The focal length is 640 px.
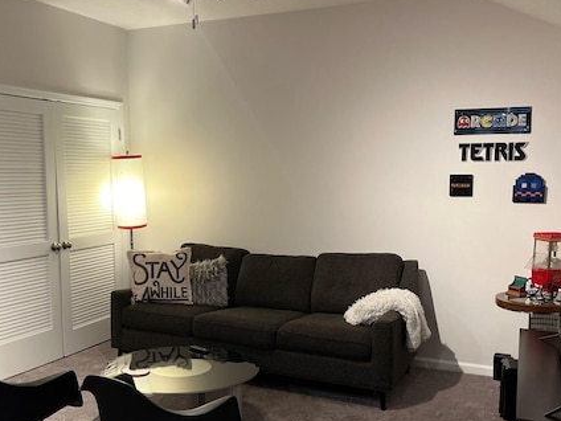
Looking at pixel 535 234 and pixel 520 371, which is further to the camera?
pixel 535 234

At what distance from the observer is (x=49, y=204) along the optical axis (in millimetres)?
4597

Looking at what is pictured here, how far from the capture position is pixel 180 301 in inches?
184

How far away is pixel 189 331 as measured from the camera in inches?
172

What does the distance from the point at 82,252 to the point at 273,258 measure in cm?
150

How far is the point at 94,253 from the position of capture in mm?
5062

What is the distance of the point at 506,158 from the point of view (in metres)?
4.33

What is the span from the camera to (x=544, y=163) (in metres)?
4.25

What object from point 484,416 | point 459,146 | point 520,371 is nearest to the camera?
point 520,371

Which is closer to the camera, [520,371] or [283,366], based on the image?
[520,371]

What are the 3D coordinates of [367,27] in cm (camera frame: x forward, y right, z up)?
(466, 61, 130)

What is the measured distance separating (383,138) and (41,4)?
262 centimetres

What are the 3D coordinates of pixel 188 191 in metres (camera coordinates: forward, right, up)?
(5.33, -0.77, 0.16)

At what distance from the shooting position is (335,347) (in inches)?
152

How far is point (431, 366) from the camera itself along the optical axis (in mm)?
4599

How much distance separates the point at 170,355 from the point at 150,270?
1226 millimetres

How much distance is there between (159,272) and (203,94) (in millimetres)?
1510

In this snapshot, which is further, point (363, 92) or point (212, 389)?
point (363, 92)

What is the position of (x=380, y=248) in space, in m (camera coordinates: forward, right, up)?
(4.71, 0.73, -0.28)

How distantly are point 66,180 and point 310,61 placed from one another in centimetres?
203

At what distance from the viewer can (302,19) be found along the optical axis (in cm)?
484

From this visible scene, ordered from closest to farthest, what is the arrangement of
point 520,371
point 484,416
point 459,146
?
point 520,371
point 484,416
point 459,146

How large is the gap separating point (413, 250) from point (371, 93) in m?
1.17
